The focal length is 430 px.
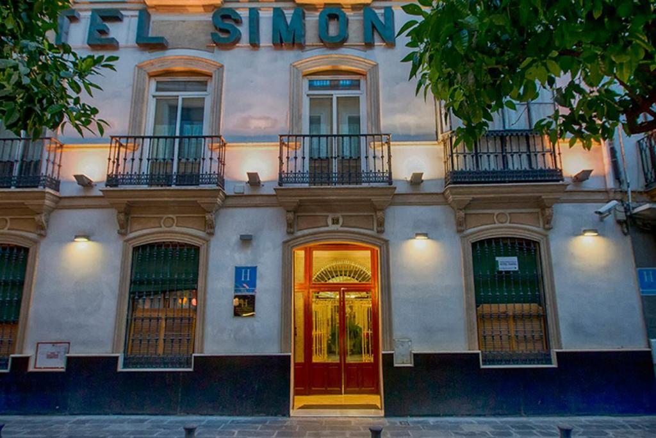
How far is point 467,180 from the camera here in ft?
25.5

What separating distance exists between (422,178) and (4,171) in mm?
8128

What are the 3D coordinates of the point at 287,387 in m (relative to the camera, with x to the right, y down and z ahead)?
(-0.71, 2.95, 7.50)

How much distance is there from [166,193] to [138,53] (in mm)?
3406

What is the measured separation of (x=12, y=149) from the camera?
845cm

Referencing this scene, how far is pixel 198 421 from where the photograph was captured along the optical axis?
7.12m

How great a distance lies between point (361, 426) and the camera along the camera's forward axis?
694cm

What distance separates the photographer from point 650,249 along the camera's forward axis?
7844 millimetres

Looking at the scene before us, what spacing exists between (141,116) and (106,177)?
1.44m

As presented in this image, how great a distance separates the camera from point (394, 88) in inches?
341

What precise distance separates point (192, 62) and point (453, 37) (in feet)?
22.4

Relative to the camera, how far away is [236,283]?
7.85m

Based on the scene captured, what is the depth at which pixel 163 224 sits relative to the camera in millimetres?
8109

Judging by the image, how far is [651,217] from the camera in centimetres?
780

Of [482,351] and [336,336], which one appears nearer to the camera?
[482,351]

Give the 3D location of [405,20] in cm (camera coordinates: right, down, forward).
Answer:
(164, -420, 910)

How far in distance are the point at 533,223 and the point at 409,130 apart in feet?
9.58

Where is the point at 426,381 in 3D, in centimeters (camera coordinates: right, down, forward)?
(171, 282, 743)

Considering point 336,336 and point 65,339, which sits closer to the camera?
point 65,339

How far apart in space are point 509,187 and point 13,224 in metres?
9.25
